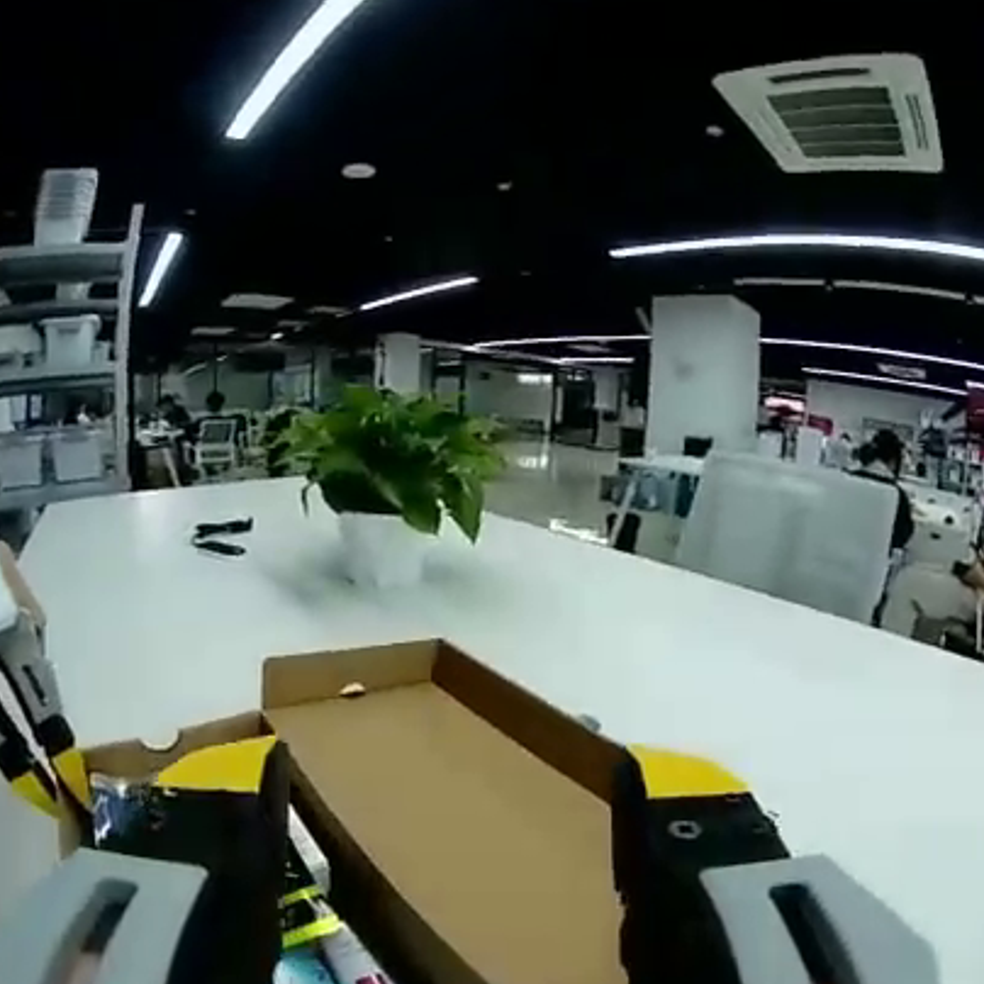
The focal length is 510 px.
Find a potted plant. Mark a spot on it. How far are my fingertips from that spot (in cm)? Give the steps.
Where the fingertips would meet: pixel (471, 728), depth ≈ 12.8 cm
Potted plant: pixel (395, 461), depth ≈ 74.5 cm
Ahead = object depth − fingertip depth = 74.5 − 12.8 = 61.7 cm
Right of the fingertips ≈ -6.0 cm
Down from the fingertips ≈ -14.1 cm
Straight-line distance = √(ahead² + right² + down²) = √(61.7² + (-6.0)² + (-14.1)²) = 63.6 cm
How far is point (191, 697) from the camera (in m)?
0.481
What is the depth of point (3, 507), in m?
1.750
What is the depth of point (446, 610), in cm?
76.1
